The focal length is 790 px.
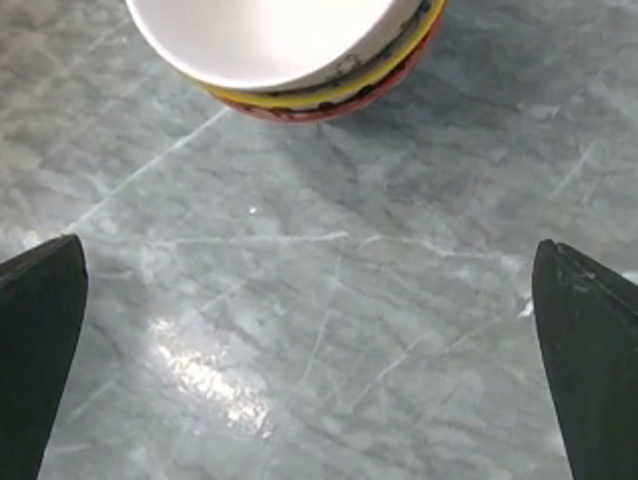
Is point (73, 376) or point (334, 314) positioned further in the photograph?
point (73, 376)

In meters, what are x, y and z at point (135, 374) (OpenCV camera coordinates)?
(-0.084, 0.061, 0.372)

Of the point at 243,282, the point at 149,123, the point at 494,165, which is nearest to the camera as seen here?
the point at 494,165

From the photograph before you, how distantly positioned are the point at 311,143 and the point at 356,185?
0.096ft

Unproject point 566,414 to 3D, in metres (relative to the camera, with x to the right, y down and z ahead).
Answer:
(0.040, 0.028, 0.131)

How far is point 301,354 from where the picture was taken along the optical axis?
35.1cm

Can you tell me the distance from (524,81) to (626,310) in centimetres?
24.9

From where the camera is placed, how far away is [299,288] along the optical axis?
355 mm

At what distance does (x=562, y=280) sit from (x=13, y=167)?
34.1 centimetres

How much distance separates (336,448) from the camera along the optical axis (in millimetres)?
343

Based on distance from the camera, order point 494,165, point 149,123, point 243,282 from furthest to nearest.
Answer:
point 149,123 > point 243,282 > point 494,165

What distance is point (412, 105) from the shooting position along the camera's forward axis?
0.35 metres

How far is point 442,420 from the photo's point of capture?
0.33m

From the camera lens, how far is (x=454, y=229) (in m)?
0.34

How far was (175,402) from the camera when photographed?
0.36 meters

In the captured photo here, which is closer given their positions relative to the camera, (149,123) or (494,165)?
(494,165)

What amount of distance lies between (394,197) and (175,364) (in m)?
0.12

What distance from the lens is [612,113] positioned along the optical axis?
325mm

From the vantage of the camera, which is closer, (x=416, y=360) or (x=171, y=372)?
(x=416, y=360)

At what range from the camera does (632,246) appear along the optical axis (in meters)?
0.32

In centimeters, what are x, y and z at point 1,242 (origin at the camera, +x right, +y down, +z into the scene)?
(-16.0, 0.0, 40.2)

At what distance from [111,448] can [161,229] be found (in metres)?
0.10

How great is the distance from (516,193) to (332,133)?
0.285ft
